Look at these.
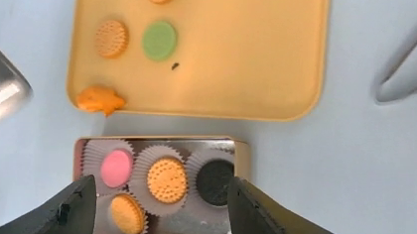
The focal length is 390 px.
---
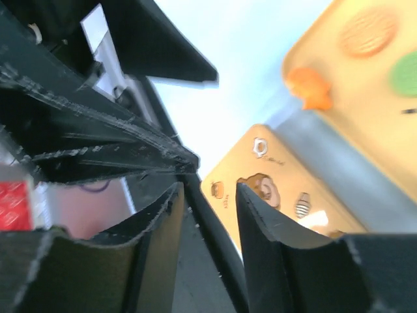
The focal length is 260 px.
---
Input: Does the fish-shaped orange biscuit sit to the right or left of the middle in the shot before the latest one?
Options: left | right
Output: left
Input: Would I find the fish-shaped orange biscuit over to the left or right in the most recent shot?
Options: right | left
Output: right
